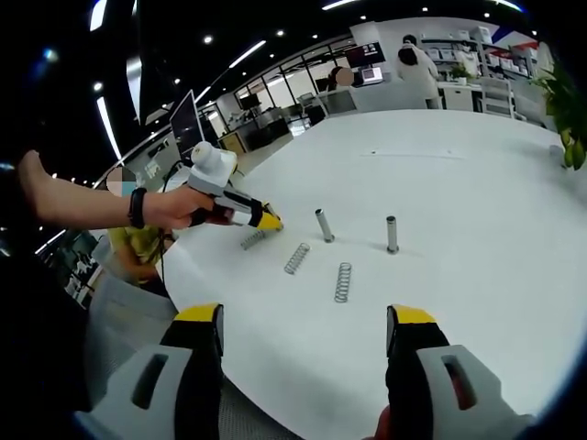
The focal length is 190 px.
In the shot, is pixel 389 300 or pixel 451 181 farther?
pixel 451 181

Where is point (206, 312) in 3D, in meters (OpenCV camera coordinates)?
(-0.045, 0.041, 0.077)

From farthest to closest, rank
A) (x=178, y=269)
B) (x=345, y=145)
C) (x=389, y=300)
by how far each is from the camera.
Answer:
(x=345, y=145)
(x=178, y=269)
(x=389, y=300)

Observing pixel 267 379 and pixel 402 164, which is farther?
pixel 402 164

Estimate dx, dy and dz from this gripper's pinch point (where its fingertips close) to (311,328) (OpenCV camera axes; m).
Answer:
(0.007, 0.061, 0.081)

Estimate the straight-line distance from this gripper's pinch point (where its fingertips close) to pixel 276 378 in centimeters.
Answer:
12.3

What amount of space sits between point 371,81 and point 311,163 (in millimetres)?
3128

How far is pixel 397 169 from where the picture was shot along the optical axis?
393 mm

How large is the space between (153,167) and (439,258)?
6380mm

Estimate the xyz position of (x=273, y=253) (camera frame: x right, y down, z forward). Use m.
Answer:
(-0.049, 0.051, 0.333)

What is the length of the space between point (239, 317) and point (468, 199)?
422mm

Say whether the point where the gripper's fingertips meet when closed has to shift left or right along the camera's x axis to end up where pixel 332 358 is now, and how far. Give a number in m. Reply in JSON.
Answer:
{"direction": "right", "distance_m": 0.029}

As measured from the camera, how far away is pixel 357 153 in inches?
20.80

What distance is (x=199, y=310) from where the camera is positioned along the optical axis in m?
0.078

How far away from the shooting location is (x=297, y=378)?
16.2 centimetres

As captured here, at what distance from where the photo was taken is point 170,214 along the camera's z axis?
0.841 feet

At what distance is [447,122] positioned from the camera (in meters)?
0.525

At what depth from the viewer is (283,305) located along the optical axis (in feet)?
0.801

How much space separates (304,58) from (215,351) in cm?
668.6

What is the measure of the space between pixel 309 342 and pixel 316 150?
2.031ft

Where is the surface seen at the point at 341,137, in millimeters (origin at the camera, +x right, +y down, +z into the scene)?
(154, -335, 691)

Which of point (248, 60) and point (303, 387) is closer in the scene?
point (303, 387)

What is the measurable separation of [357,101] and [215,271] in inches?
47.71

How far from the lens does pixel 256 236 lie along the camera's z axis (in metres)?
0.383

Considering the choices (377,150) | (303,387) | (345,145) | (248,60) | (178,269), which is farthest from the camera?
(248,60)

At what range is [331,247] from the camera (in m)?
0.296

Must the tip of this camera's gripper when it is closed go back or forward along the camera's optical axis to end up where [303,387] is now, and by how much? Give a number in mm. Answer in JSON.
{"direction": "forward", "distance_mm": 26}
